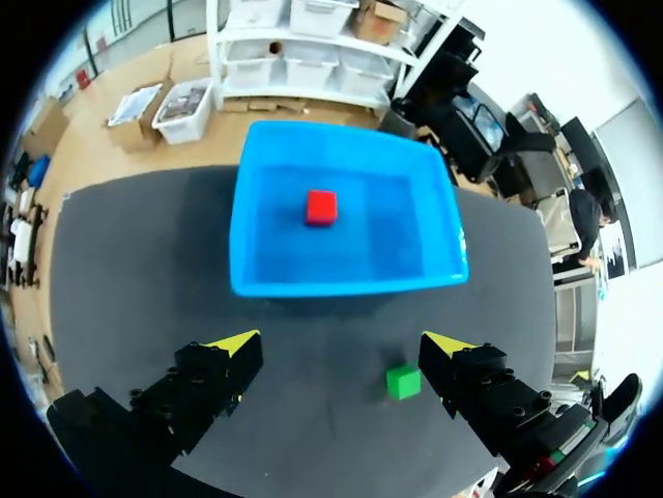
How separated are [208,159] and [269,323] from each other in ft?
3.76

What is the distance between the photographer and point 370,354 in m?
0.23

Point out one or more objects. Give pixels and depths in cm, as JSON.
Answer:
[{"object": "red cube", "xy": [320, 208], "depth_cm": 21.7}, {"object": "blue plastic box", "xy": [259, 259], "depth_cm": 21.8}, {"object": "green cube", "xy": [405, 381], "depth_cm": 20.5}]

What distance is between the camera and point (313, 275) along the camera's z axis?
23.1 cm

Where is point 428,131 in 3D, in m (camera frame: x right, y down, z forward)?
(0.634, -0.890, 1.316)

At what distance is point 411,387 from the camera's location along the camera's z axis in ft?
0.67

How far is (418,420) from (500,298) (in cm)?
25.5

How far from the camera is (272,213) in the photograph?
0.761ft

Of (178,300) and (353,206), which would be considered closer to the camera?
(178,300)

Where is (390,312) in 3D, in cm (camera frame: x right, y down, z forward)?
(5.8, 6.9, 24.8)

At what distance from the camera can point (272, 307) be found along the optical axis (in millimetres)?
213

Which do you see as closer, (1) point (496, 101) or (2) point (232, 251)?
(2) point (232, 251)

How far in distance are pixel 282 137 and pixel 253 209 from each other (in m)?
0.08

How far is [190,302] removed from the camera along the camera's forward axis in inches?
7.36

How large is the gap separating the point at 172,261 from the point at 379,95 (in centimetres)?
143.6

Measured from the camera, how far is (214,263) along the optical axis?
205 millimetres

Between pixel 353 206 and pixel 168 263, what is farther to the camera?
pixel 353 206

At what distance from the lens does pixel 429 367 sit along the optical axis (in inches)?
3.20
